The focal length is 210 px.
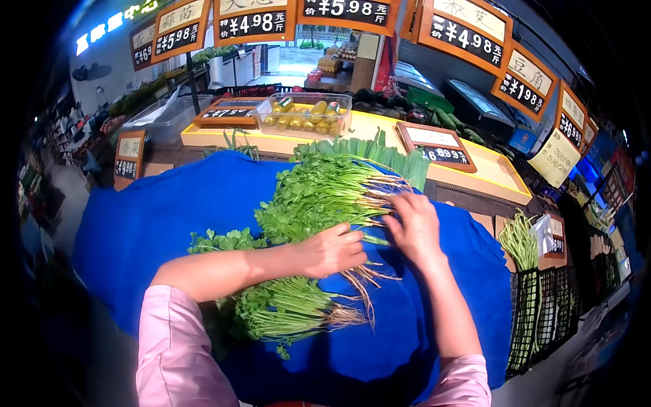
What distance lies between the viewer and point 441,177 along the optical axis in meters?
0.581

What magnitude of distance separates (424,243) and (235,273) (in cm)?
27.8

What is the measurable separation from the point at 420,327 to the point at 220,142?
2.403 feet

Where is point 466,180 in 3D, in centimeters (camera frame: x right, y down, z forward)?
(44.4, -8.2, 59.2)

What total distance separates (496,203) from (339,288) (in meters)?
0.667

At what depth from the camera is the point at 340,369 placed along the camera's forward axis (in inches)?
12.54

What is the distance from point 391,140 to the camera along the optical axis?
0.703 m

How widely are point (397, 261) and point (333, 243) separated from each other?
0.154 meters

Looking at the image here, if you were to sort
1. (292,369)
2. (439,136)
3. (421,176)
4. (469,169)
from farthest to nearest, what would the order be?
(439,136) > (469,169) > (421,176) > (292,369)

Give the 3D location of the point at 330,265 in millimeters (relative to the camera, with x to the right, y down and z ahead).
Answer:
(-6, 98, 325)

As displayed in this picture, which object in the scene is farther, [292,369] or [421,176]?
[421,176]

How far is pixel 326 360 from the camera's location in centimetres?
32.7

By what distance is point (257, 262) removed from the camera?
278 mm

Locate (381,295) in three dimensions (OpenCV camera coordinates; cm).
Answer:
(9.1, 17.2, 36.1)

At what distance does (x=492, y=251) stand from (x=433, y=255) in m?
0.437

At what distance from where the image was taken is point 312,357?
0.326 m

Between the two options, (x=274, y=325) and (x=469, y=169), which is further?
(x=469, y=169)

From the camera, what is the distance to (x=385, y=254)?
407 millimetres

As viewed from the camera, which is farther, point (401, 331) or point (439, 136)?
point (439, 136)

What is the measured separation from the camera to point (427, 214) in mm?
306

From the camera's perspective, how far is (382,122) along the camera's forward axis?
0.764m

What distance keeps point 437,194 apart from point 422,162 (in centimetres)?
12.2

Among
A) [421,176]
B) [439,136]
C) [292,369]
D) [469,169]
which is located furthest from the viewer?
[439,136]
